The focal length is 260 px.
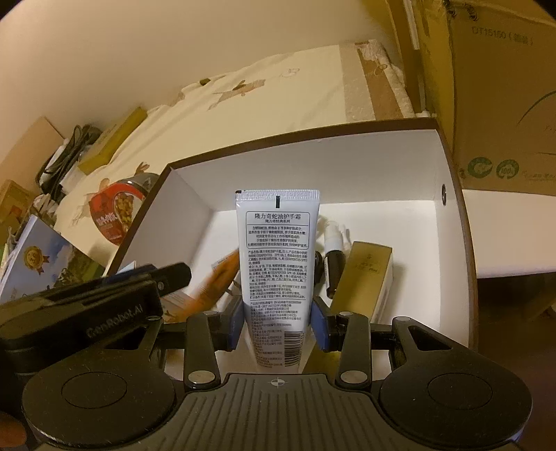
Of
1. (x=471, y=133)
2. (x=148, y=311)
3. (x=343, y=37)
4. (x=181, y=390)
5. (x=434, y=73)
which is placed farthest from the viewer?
(x=343, y=37)

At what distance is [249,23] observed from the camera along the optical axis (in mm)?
670

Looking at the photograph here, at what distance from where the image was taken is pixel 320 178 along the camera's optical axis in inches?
11.60

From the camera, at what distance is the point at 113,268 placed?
0.876ft

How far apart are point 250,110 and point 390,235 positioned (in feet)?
1.62

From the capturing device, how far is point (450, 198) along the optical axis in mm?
177

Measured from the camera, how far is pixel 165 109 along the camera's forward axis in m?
0.91

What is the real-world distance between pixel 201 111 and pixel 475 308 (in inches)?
33.75

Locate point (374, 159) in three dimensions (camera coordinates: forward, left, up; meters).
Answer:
(0.246, -0.101, 0.084)

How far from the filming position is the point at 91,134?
114.4 centimetres

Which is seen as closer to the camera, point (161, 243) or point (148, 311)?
point (148, 311)

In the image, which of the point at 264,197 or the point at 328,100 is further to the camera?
the point at 328,100

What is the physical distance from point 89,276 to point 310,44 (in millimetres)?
947

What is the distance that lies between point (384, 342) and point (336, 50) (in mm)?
848

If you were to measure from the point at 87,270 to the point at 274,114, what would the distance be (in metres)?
0.54

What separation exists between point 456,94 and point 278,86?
1.721 feet

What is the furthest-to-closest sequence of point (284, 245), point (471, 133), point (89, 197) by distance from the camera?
point (89, 197), point (471, 133), point (284, 245)

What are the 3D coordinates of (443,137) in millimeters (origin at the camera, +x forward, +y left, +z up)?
(178, -143, 89)

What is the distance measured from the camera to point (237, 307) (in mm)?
124

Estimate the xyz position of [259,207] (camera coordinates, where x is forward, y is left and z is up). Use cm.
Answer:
(12.2, 0.8, 1.6)

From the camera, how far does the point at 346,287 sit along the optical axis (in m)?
0.20

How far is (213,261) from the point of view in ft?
1.20

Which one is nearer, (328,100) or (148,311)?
(148,311)
